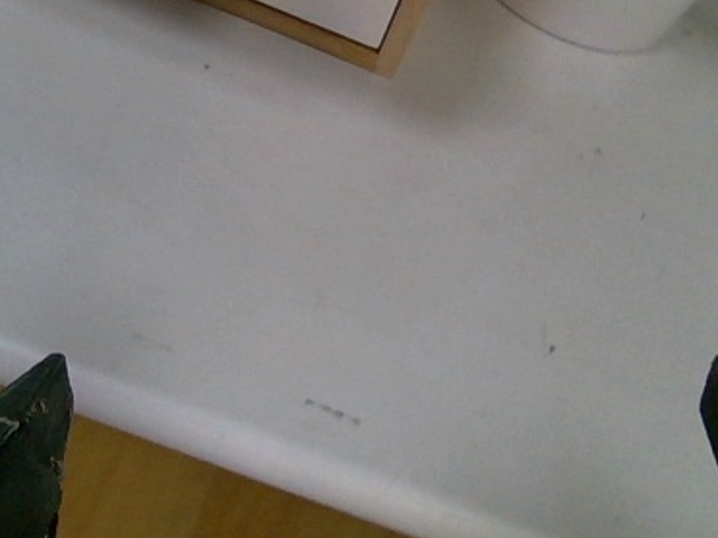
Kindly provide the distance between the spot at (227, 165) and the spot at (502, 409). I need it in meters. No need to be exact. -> 0.15 meters.
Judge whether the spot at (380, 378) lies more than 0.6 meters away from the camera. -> Nope.
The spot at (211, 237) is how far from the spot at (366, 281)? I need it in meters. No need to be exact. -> 0.07 meters.
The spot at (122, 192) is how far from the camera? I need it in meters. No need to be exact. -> 0.31 meters.
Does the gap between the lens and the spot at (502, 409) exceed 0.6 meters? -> Nope.
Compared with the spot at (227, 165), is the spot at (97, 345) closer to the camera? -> Yep.
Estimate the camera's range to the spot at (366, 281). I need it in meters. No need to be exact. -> 0.32 meters.
